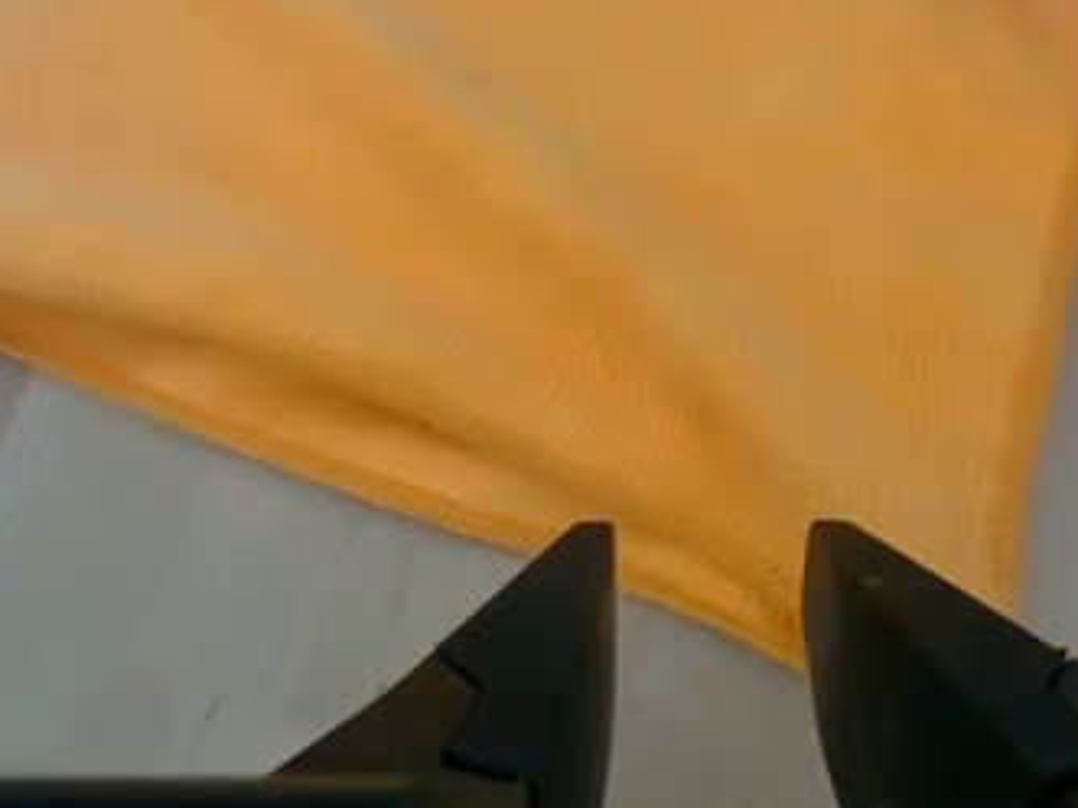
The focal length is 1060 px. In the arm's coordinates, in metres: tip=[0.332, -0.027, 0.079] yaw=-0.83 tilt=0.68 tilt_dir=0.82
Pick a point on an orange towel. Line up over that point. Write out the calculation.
Orange towel: pixel (490, 144)
Going straight down, the gripper lands at: (693, 663)
Error right in the picture ~ -0.038 m
Error up in the picture ~ 0.098 m
Picture right, in the arm's axes = (cos(yaw), sin(yaw)) = (cos(-0.83), sin(-0.83)) = (0.675, -0.738)
Picture up, in the arm's axes = (-sin(yaw), cos(yaw)) = (0.738, 0.675)
Move = error right * picture right + error up * picture up = -0.038 * (0.675, -0.738) + 0.098 * (0.738, 0.675) = (0.047, 0.094) m
Target = tip + move = (0.332, -0.027) + (0.047, 0.094) = (0.379, 0.067) m
Distance to move = sqrt(0.047**2 + 0.094**2) = 0.105 m
Lined up before the move (within 0.02 m)? 0.105 >= 0.02, so no
